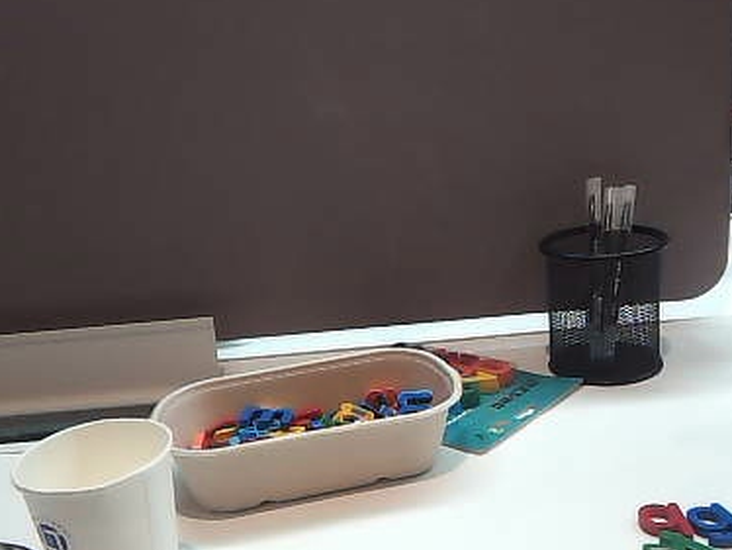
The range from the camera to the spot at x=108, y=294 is 0.745 meters.
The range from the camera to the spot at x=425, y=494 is 0.513 meters.
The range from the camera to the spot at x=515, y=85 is 0.680 meters.
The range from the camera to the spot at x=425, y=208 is 0.712 meters.
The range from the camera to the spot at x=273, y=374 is 0.593 meters.
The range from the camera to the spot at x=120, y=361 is 0.723 meters.
